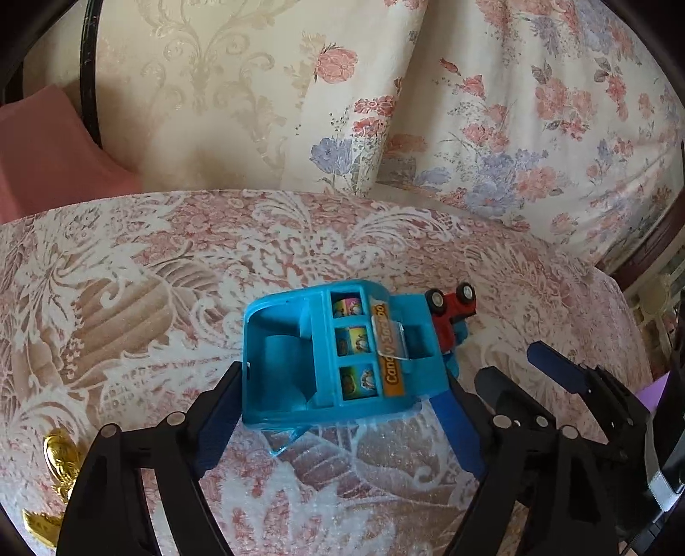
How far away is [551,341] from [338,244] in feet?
0.735

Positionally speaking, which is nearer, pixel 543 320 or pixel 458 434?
pixel 458 434

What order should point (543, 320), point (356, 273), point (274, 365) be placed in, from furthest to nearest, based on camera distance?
point (543, 320) > point (356, 273) > point (274, 365)

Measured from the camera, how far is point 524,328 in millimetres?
192

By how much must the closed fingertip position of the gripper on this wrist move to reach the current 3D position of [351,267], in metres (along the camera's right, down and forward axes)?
(0.009, -0.054, 0.044)

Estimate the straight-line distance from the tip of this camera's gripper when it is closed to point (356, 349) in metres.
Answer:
0.044

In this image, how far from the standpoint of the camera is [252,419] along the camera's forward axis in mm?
86

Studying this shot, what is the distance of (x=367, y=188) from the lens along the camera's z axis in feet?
1.127

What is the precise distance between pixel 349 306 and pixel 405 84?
388 millimetres

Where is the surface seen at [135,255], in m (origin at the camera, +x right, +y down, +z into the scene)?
(-0.133, -0.026, 0.134)

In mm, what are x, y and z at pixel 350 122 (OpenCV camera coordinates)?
(15, -220, 282)

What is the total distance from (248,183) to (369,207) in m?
0.397

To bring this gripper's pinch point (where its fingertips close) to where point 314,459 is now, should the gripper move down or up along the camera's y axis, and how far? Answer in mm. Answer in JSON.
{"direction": "down", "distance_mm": 41}

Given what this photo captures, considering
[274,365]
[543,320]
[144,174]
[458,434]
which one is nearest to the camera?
[458,434]

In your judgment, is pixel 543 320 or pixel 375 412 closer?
pixel 375 412

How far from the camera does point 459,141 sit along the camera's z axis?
37.5cm

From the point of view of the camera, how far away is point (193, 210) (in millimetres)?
167

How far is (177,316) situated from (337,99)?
0.334 m

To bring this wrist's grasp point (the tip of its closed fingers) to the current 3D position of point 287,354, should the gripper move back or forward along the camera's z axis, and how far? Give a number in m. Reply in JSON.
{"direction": "back", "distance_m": 0.031}

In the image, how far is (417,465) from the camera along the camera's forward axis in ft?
0.374

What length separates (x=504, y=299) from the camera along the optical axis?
20.4 centimetres

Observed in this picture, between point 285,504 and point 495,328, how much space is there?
0.187 meters

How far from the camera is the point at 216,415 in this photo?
0.245ft

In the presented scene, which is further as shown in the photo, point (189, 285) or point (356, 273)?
point (356, 273)

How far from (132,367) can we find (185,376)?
3.2 cm

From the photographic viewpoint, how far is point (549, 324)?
0.678 ft

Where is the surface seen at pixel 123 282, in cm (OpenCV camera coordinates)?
(-13.2, -0.8, 12.3)
